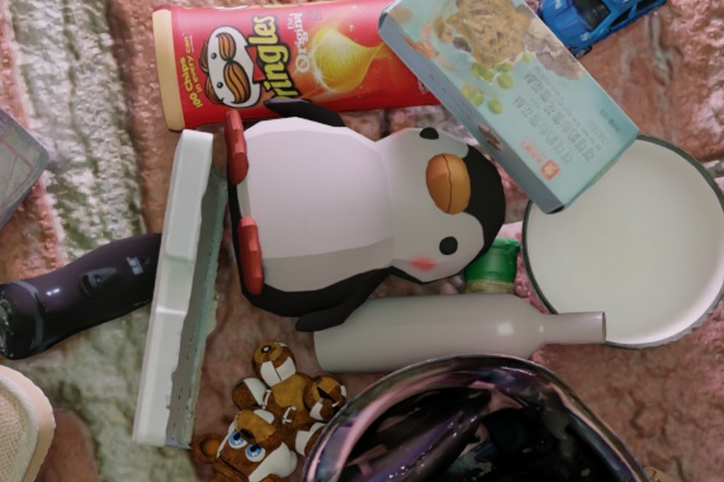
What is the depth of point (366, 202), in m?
0.72
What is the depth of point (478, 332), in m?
0.77
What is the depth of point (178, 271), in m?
0.74
